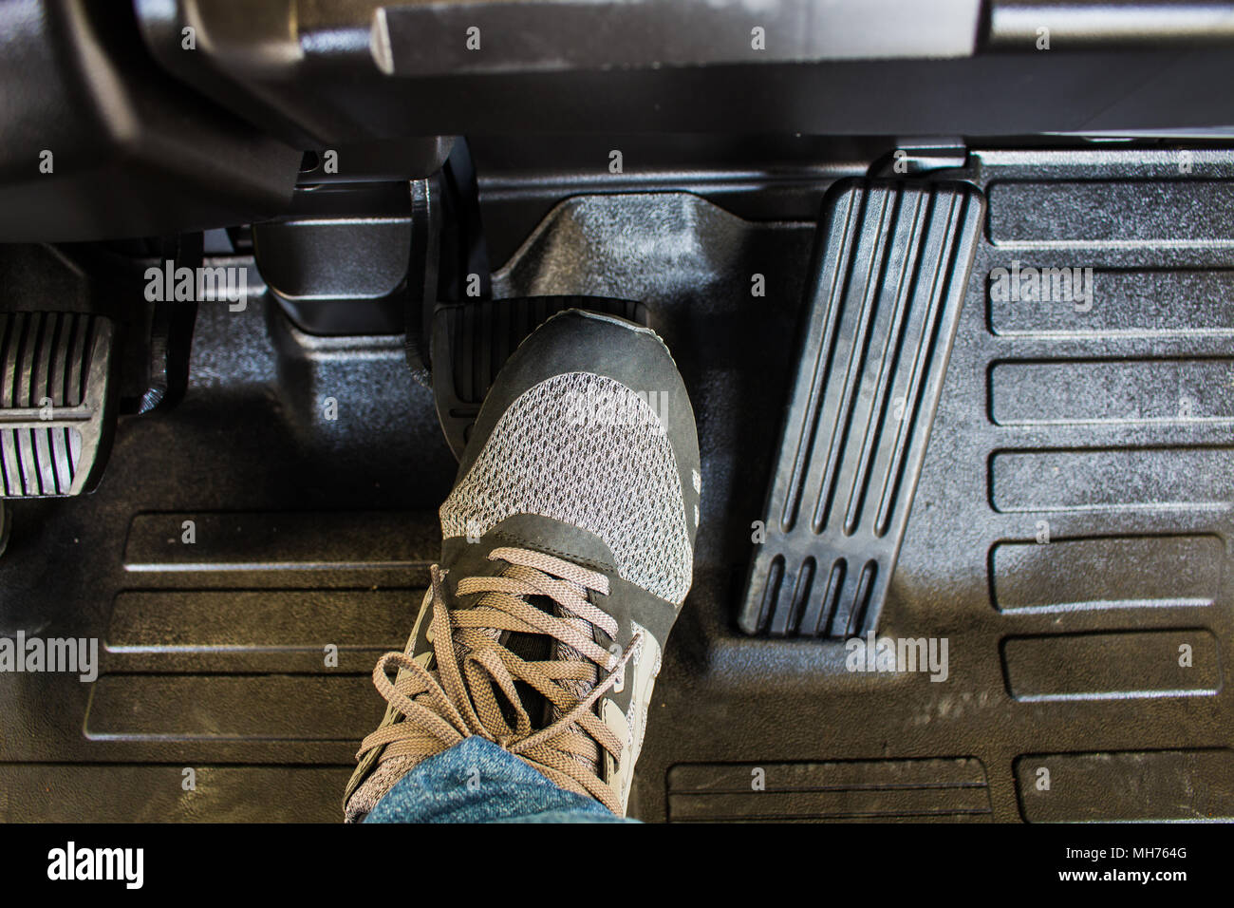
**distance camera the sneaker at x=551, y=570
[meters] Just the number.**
0.459

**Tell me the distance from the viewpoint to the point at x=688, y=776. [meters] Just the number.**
0.520

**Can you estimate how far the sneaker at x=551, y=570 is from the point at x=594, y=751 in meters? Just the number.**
0.073

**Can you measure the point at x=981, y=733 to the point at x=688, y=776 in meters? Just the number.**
0.136

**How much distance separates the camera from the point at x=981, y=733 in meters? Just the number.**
0.527

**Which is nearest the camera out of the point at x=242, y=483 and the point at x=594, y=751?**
point at x=594, y=751

